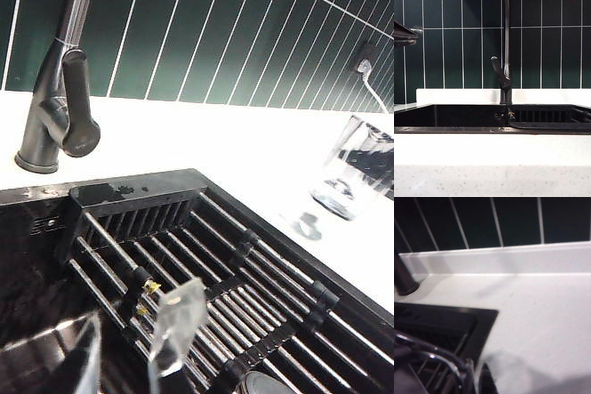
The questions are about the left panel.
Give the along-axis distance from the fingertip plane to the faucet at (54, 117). 31.0 cm
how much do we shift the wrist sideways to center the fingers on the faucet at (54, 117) 10.2 cm to the left
